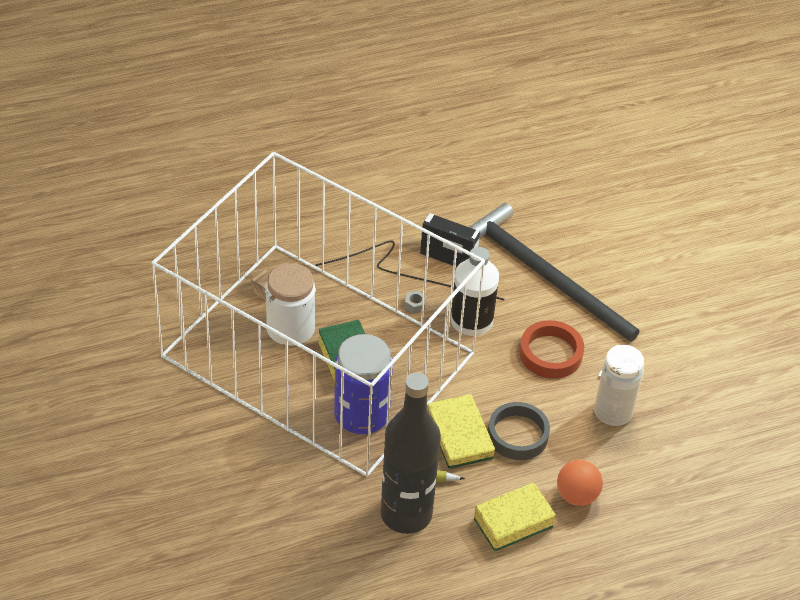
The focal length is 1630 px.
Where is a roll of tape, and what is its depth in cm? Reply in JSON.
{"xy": [555, 331], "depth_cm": 259.8}
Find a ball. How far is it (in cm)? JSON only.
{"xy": [579, 482], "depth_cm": 234.4}
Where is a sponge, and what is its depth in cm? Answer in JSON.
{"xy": [514, 516], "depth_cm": 233.3}
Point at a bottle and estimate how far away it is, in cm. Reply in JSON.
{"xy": [474, 294], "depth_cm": 252.7}
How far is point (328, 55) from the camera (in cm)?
304.5
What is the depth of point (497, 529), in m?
2.317
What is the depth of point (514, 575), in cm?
230.6
